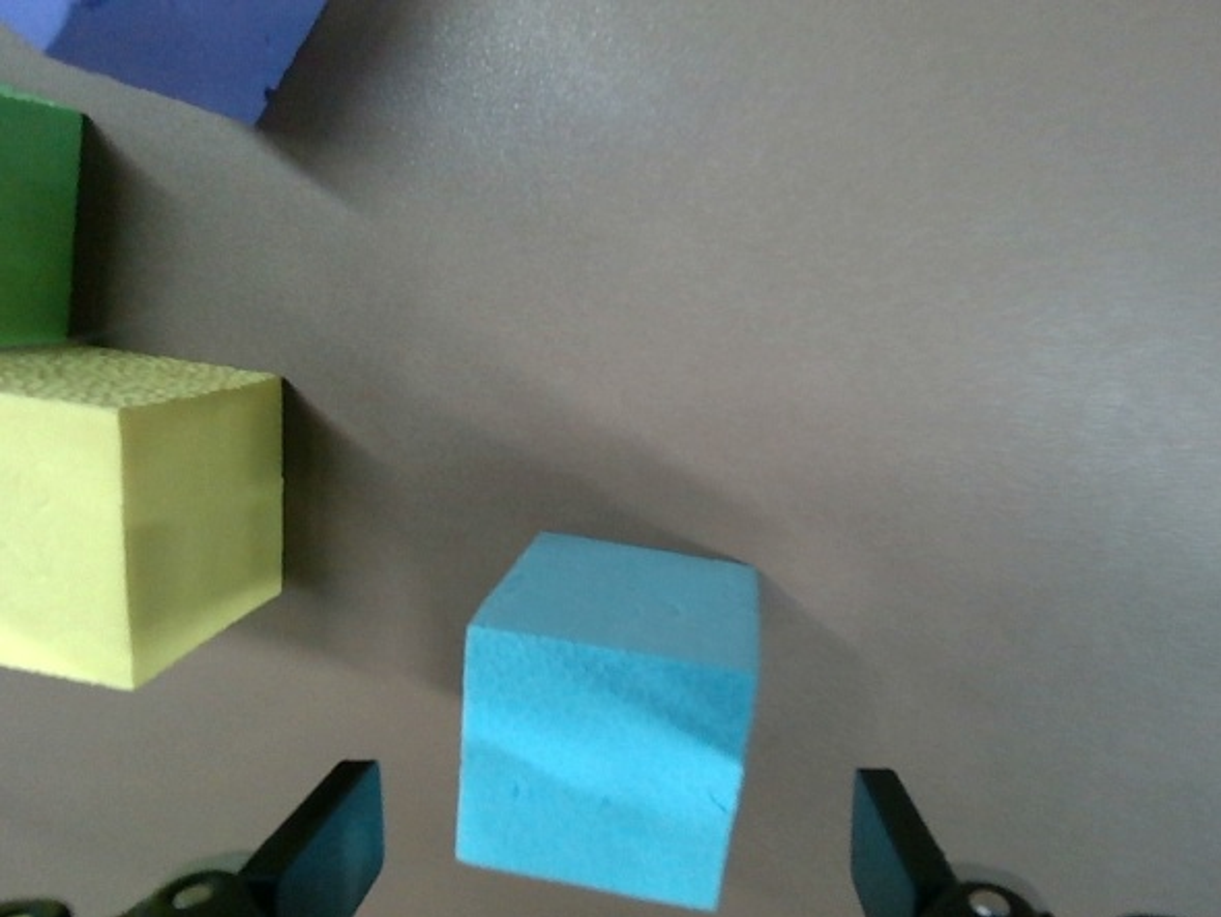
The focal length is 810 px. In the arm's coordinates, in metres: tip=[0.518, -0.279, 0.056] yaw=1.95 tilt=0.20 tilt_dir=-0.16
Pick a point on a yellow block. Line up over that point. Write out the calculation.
Yellow block: pixel (139, 460)
Spot straight below the gripper: (620, 798)
Error right in the picture ≈ -0.101 m
Error up in the picture ≈ 0.070 m
Picture right, in the arm's axes = (cos(yaw), sin(yaw)) = (cos(1.95), sin(1.95)) = (-0.370, 0.929)
Picture up, in the arm's axes = (-sin(yaw), cos(yaw)) = (-0.929, -0.370)
Move = error right * picture right + error up * picture up = -0.101 * (-0.370, 0.929) + 0.070 * (-0.929, -0.370) = (-0.028, -0.120) m
New position = tip + move = (0.518, -0.279) + (-0.028, -0.120) = (0.490, -0.399) m
Distance to move = sqrt((-0.028)^2 + (-0.120)^2) = 0.123 m
Lined up before moving (within 0.02 m)? 0.123 >= 0.02, so no
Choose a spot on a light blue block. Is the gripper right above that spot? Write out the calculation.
Light blue block: pixel (609, 653)
Spot straight below the gripper: (620, 798)
Error right in the picture ≈ -0.001 m
Error up in the picture ≈ 0.033 m
Picture right, in the arm's axes = (cos(yaw), sin(yaw)) = (cos(1.95), sin(1.95)) = (-0.370, 0.929)
Picture up, in the arm's axes = (-sin(yaw), cos(yaw)) = (-0.929, -0.370)
Move = error right * picture right + error up * picture up = -0.001 * (-0.370, 0.929) + 0.033 * (-0.929, -0.370) = (-0.030, -0.013) m
New position = tip + move = (0.518, -0.279) + (-0.030, -0.013) = (0.488, -0.292) m
Distance to move = sqrt((-0.030)^2 + (-0.013)^2) = 0.033 m
Lined up (within 0.02 m)? 0.033 >= 0.02, so no
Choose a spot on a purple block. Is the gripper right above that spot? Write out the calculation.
Purple block: pixel (218, 56)
Spot straight below the gripper: (620, 798)
Error right in the picture ≈ -0.088 m
Error up in the picture ≈ 0.154 m
Picture right, in the arm's axes = (cos(yaw), sin(yaw)) = (cos(1.95), sin(1.95)) = (-0.370, 0.929)
Picture up, in the arm's axes = (-sin(yaw), cos(yaw)) = (-0.929, -0.370)
Move = error right * picture right + error up * picture up = -0.088 * (-0.370, 0.929) + 0.154 * (-0.929, -0.370) = (-0.111, -0.139) m
New position = tip + move = (0.518, -0.279) + (-0.111, -0.139) = (0.407, -0.418) m
Distance to move = sqrt((-0.111)^2 + (-0.139)^2) = 0.178 m
Lined up (within 0.02 m)? 0.178 >= 0.02, so no
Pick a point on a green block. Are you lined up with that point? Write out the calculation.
Green block: pixel (38, 133)
Spot straight below the gripper: (620, 798)
Error right in the picture ≈ -0.145 m
Error up in the picture ≈ 0.142 m
Picture right, in the arm's axes = (cos(yaw), sin(yaw)) = (cos(1.95), sin(1.95)) = (-0.370, 0.929)
Picture up, in the arm's axes = (-sin(yaw), cos(yaw)) = (-0.929, -0.370)
Move = error right * picture right + error up * picture up = -0.145 * (-0.370, 0.929) + 0.142 * (-0.929, -0.370) = (-0.078, -0.187) m
New position = tip + move = (0.518, -0.279) + (-0.078, -0.187) = (0.440, -0.466) m
Distance to move = sqrt((-0.078)^2 + (-0.187)^2) = 0.203 m
Lined up (within 0.02 m)? 0.203 >= 0.02, so no
